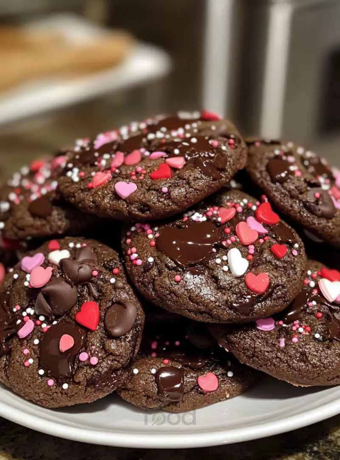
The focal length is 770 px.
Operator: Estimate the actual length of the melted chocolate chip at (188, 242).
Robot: It measures roughly 1.0 inches.
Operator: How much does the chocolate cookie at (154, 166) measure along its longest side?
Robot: Estimated 3.1 inches.
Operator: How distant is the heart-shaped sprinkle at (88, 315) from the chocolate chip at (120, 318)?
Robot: They're about 0.5 inches apart.
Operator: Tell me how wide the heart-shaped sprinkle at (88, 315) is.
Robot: Around 0.4 inches, I'd say.
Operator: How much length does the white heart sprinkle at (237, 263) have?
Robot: 0.4 inches end to end.
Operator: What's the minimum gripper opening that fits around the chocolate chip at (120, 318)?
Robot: I'd estimate 0.5 inches.
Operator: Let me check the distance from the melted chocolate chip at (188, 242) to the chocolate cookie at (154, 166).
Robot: Around 1.4 inches, point to point.
